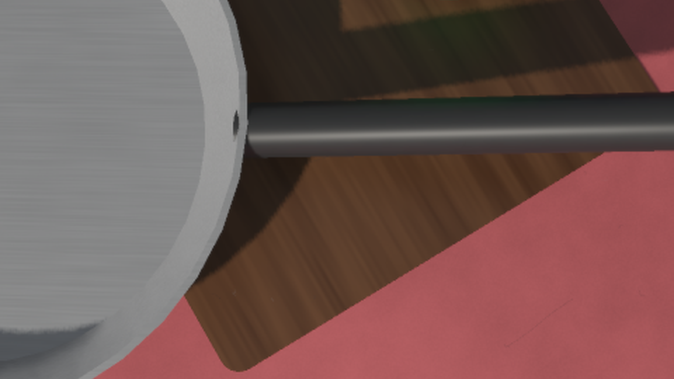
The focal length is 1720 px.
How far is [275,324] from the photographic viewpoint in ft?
2.288

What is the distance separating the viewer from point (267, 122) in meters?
0.664

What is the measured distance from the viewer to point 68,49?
728mm

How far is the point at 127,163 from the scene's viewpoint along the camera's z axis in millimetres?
715

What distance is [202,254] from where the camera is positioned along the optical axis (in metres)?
0.661

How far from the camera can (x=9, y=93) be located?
0.729 meters

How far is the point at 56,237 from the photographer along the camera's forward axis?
2.346 feet

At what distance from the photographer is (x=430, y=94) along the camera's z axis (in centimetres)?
70.3

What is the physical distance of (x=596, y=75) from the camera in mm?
693
